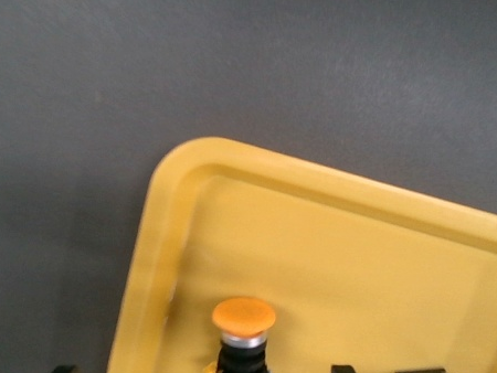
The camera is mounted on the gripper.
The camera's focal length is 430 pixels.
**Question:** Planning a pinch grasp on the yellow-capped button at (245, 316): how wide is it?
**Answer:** 0.038 m

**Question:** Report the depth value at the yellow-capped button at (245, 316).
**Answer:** 0.260 m

